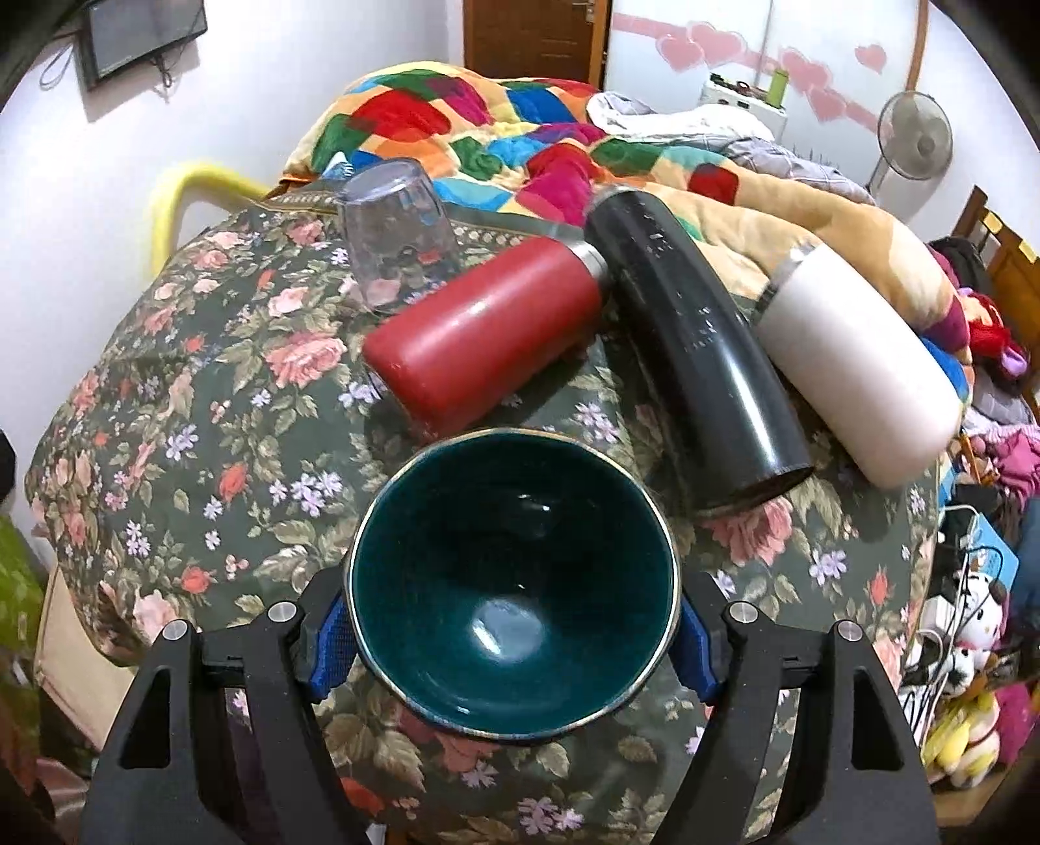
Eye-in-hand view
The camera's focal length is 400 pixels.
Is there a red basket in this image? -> nope
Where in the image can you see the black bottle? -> (699, 364)
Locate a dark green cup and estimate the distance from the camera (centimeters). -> (514, 585), 12 cm
